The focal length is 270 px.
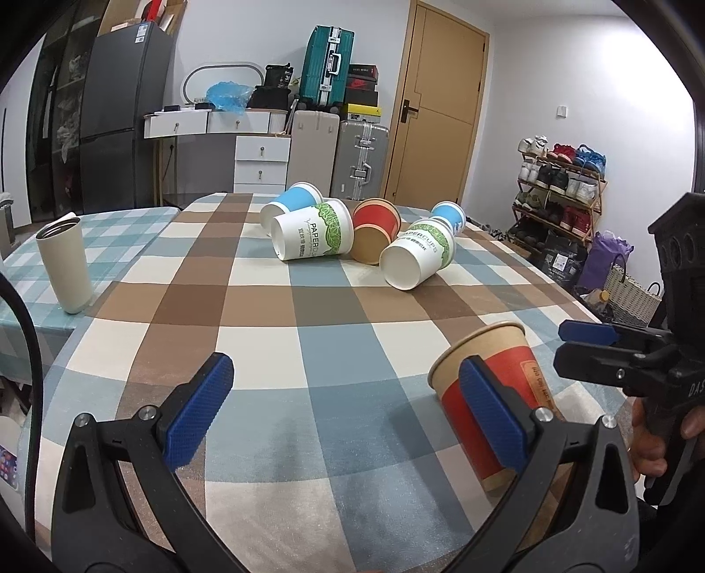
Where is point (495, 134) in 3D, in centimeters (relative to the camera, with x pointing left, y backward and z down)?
(-144.3, -206.0, -139.9)

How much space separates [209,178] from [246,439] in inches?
82.96

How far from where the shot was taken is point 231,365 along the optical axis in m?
0.108

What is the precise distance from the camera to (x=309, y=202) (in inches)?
15.10

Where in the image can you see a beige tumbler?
[64,265]

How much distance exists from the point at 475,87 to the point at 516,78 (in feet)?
1.556

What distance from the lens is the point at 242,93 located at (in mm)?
1355

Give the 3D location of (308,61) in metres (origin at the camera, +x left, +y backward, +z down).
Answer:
(0.247, -1.336, -1.418)

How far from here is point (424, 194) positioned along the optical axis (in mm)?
2432

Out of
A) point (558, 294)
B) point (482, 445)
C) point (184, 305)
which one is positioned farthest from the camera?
point (558, 294)

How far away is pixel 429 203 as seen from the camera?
8.175ft

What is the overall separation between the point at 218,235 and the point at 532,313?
1.496 feet

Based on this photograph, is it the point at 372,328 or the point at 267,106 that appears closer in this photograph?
the point at 372,328

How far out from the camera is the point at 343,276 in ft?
1.024

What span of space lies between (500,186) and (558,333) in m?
2.430

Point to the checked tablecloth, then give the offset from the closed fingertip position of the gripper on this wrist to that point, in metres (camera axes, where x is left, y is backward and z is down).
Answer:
(309, 318), offset (0.033, -0.105, -0.001)

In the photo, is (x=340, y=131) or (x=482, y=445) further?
(x=340, y=131)

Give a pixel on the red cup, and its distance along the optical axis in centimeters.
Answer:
(515, 366), 11.7 centimeters

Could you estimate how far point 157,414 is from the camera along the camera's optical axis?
0.064m

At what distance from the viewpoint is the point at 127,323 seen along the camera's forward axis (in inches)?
6.97
